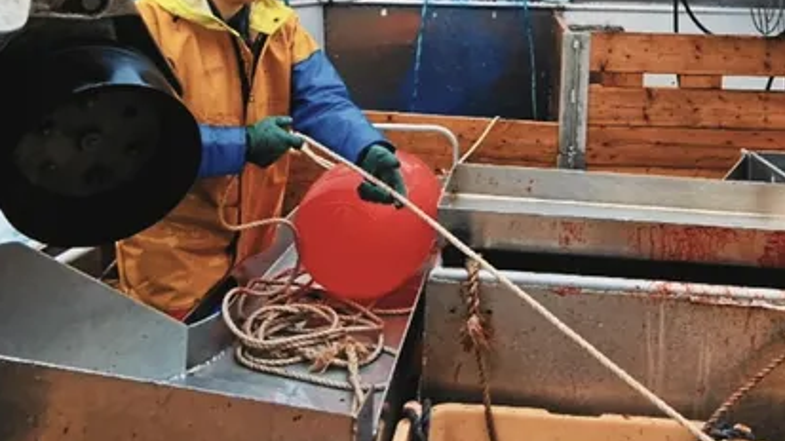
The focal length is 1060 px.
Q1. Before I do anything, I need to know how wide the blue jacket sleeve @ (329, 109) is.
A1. 0.15 meters

